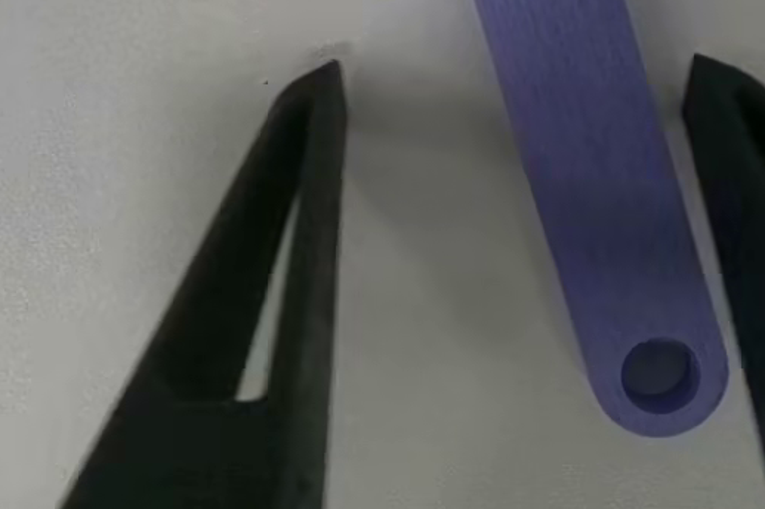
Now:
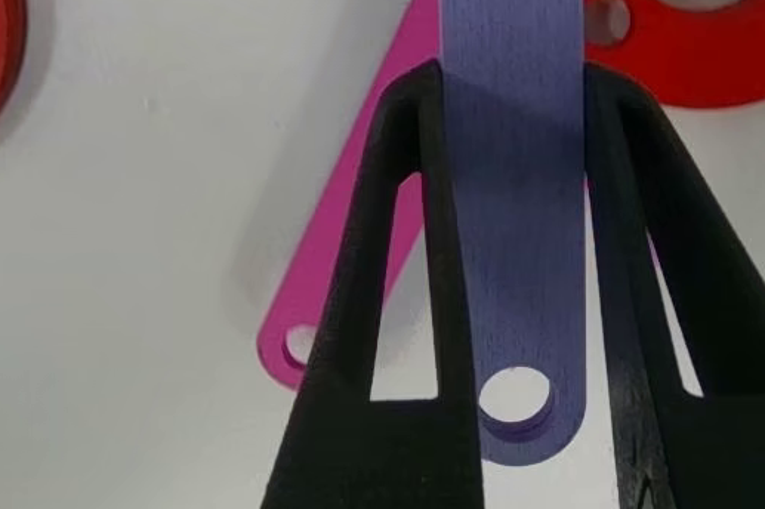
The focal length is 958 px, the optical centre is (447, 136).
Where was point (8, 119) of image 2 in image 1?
out of view
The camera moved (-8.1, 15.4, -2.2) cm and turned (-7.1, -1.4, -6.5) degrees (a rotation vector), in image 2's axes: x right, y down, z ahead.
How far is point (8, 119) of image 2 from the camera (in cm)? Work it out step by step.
In image 1: out of view, so can't triangulate
Depth ≈ 19.4 cm
